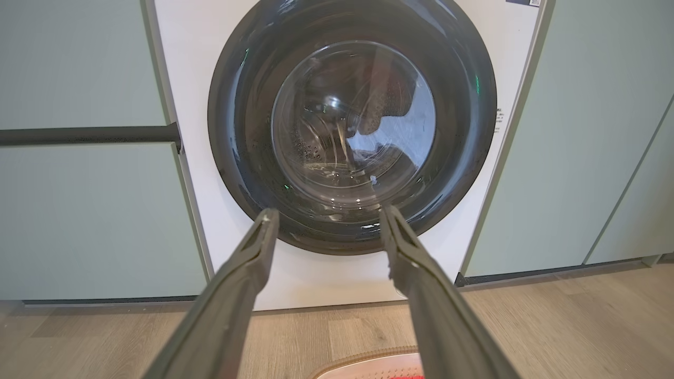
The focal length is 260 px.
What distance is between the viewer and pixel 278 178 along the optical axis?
1.592 ft

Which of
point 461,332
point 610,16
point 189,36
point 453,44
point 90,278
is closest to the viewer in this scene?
point 461,332

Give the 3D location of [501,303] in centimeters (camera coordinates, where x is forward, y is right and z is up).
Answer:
(72.9, 47.8, -35.1)

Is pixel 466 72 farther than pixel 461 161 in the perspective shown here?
No

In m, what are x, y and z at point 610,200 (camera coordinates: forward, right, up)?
(0.671, 0.754, -0.050)

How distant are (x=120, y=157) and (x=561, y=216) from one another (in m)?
1.004

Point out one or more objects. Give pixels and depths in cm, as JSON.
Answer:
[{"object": "dark round door", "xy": [352, 121], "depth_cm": 48.5}]

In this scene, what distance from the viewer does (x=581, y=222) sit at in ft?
2.245

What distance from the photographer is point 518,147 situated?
545 millimetres

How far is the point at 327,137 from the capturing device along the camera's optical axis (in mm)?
495

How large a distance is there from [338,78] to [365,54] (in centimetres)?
5.8

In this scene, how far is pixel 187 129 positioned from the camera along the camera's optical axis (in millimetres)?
427

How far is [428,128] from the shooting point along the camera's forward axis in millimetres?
482

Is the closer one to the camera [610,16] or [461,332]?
[461,332]

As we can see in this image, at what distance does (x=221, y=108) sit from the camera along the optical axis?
395 mm

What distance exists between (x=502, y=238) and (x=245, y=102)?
0.679 meters

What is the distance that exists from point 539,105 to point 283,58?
1.673 ft

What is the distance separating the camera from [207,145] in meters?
0.441
